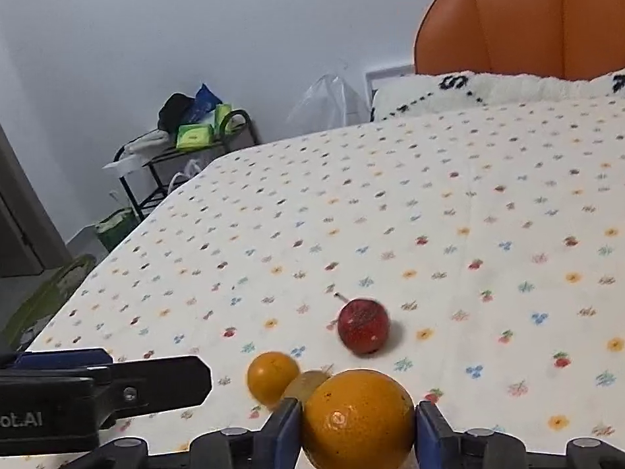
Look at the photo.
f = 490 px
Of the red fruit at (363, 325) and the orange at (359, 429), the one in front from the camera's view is the orange.
